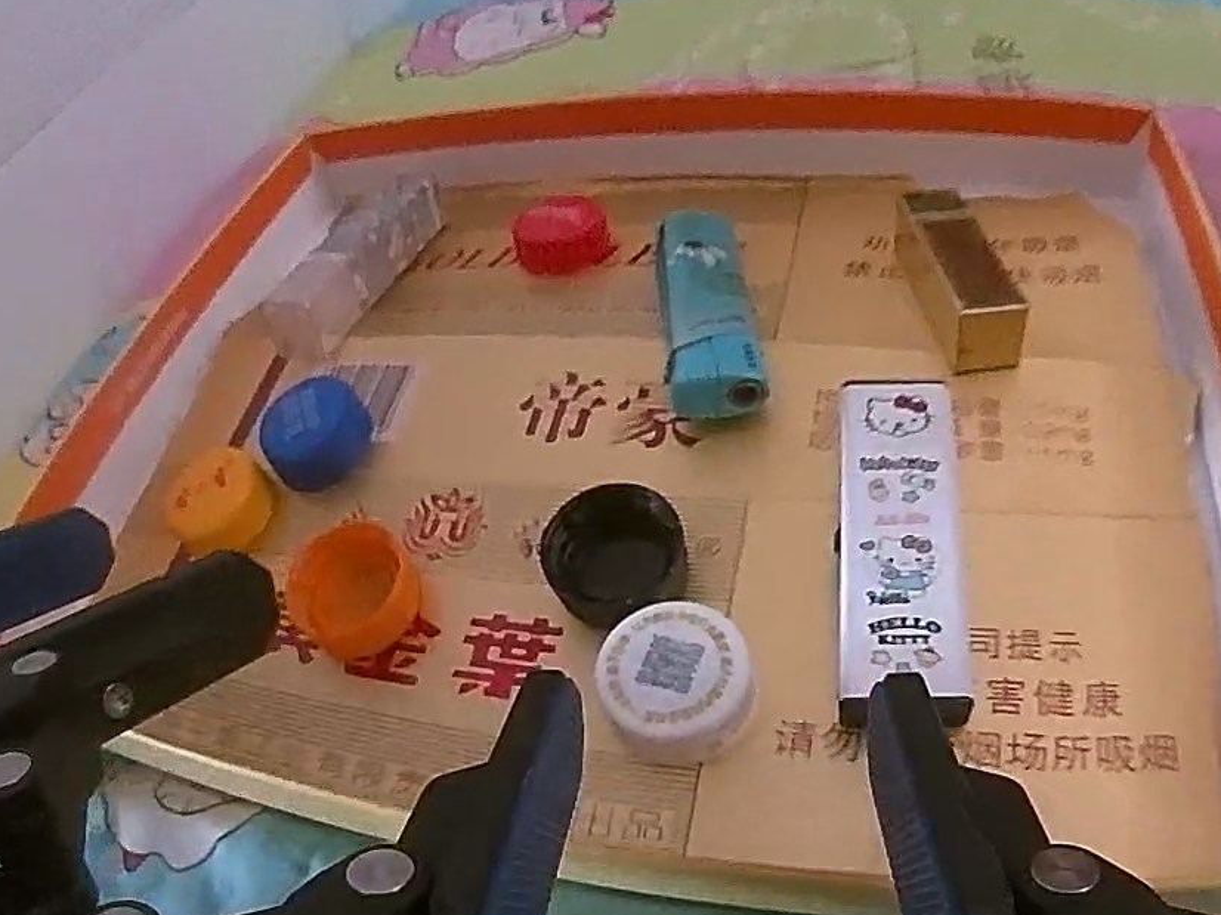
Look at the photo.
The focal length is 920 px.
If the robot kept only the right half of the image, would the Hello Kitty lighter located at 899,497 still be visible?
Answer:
yes
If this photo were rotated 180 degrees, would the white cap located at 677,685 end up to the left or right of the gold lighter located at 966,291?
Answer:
right
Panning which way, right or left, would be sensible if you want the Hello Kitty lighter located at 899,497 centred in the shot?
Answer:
right
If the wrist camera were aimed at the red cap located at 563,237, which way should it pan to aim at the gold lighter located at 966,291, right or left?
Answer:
right
